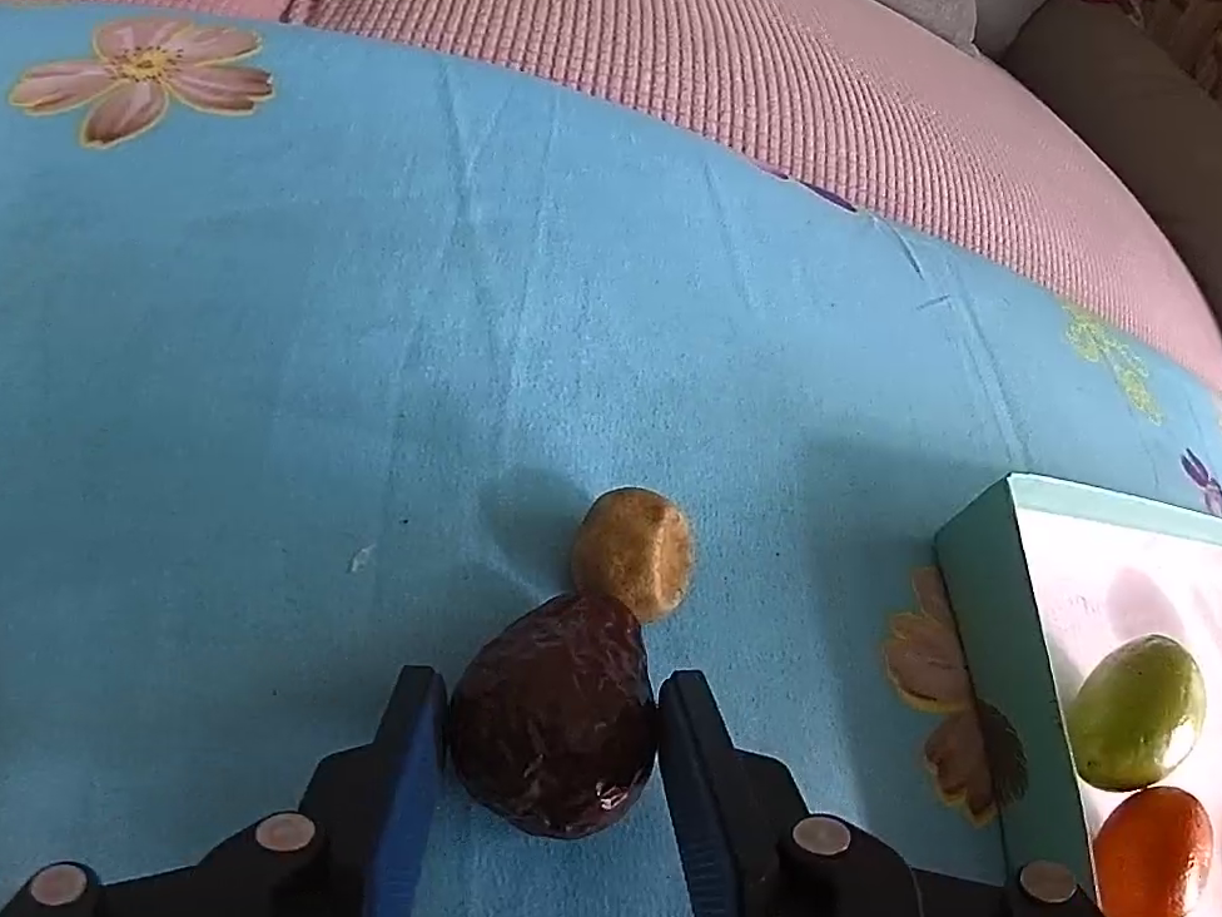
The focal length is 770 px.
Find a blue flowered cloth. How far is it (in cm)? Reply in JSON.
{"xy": [94, 419], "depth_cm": 13.5}
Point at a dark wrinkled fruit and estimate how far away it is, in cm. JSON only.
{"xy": [551, 732], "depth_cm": 10.8}
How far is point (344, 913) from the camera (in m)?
0.069
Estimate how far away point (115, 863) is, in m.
0.096
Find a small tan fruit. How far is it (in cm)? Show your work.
Position in the image: (635, 565)
Edge pixels: (581, 522), (690, 580)
Size in pixels = sqrt((690 - 581)^2 + (580 - 522)^2) = 123 px
True size: about 2.4 cm
Depth = focal length * true size / size in pixels = 770 * 2.4 / 123 = 15.0 cm
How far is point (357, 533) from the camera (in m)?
0.143
